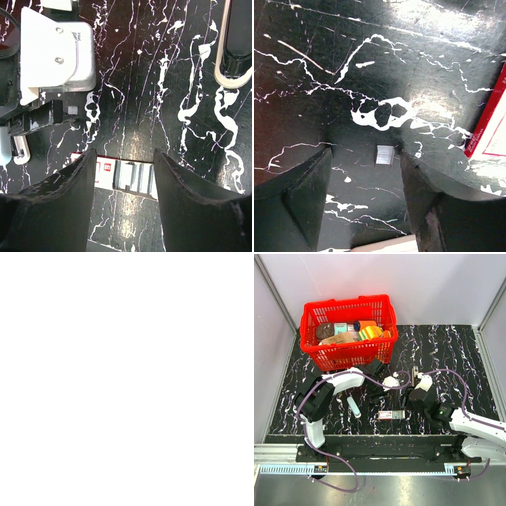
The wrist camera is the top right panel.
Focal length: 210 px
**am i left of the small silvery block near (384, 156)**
Yes

